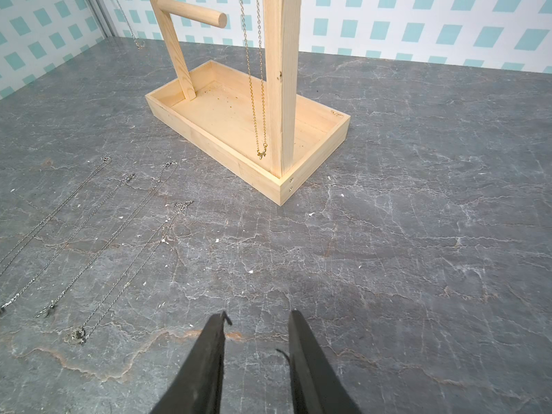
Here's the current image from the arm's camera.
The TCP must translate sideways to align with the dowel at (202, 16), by 7.1 cm to the left.
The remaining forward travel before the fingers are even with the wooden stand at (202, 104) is 40.1 cm.
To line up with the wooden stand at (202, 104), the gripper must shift left.
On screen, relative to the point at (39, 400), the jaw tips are higher.
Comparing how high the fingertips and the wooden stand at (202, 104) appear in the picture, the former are lower.
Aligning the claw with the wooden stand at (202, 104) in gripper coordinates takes 10.4 cm to the left and 4.4 cm up.
